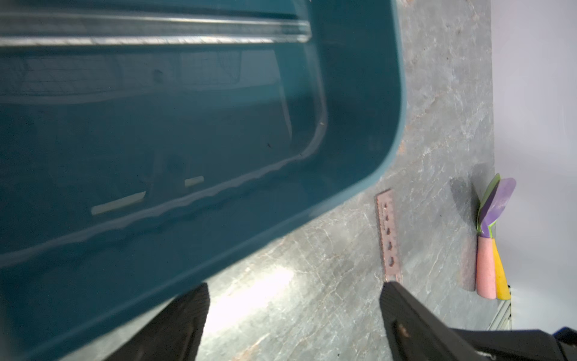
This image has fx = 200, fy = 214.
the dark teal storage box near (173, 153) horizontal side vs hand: Left.
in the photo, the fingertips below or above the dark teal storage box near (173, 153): Below.
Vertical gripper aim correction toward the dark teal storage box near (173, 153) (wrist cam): Up.
